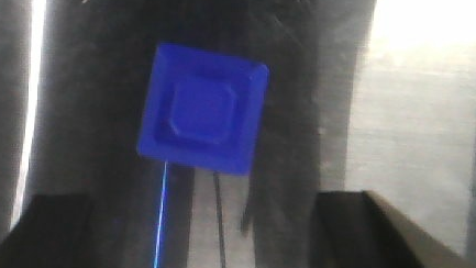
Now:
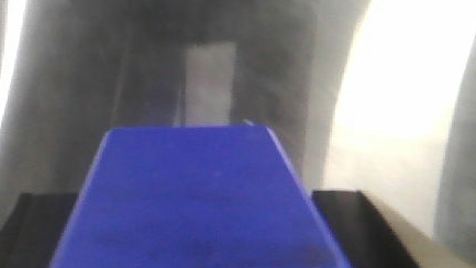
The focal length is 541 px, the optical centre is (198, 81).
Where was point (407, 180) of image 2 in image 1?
[382, 165]
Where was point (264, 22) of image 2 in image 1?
[253, 48]
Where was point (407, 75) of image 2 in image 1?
[374, 79]
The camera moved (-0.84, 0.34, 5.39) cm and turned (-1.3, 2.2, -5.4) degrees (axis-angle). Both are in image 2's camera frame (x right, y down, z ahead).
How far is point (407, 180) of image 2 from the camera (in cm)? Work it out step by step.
Same point in image 1: (382, 165)
Lens distortion: small
Corrected for the turn = (382, 165) rotated by (1.3, -2.2, 5.4) degrees = (351, 167)
Disparity in x = 351 - 407 = -56 px
Pixels from centre = 351 - 198 = 153 px
Depth = (focal length * move right - pixels from centre * move ahead) / disparity = (541 * (-0.84) - 153 * 5.39) / (-56) = (-454.44 - 824.67) / (-56) = -1279.11 / (-56) = 22.8 cm
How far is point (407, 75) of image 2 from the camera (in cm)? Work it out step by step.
Same point in image 1: (374, 79)
Lens distortion: small
Corrected for the turn = (374, 79) rotated by (1.3, -2.2, 5.4) degrees = (351, 82)
Disparity in x = 351 - 407 = -56 px
Pixels from centre = 351 - 198 = 153 px
Depth = (focal length * move right - pixels from centre * move ahead) / disparity = (541 * (-0.84) - 153 * 5.39) / (-56) = (-454.44 - 824.67) / (-56) = -1279.11 / (-56) = 22.8 cm
